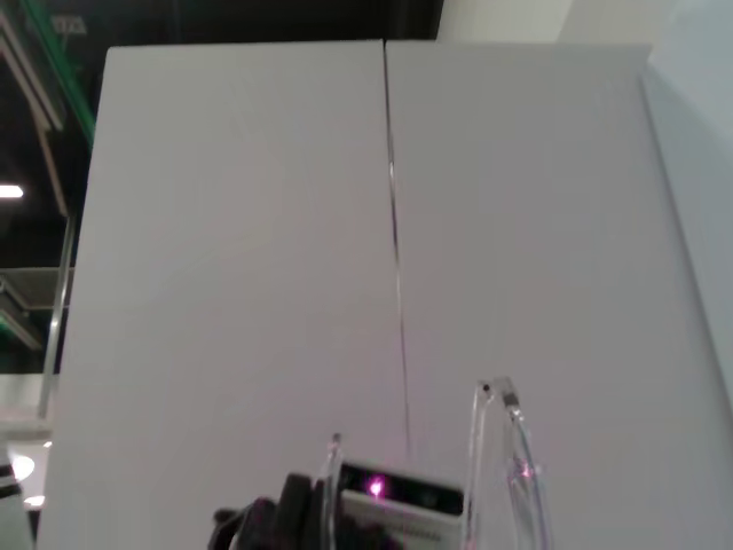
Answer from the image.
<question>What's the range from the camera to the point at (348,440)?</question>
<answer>Roughly 77.3 cm.</answer>
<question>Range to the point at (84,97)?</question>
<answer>Roughly 338.0 cm.</answer>
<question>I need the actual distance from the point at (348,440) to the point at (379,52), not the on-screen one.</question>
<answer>Roughly 50.9 cm.</answer>
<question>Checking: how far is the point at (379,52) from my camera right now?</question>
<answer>Roughly 93.0 cm.</answer>
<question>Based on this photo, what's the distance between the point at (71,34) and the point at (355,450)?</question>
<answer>Roughly 286.5 cm.</answer>
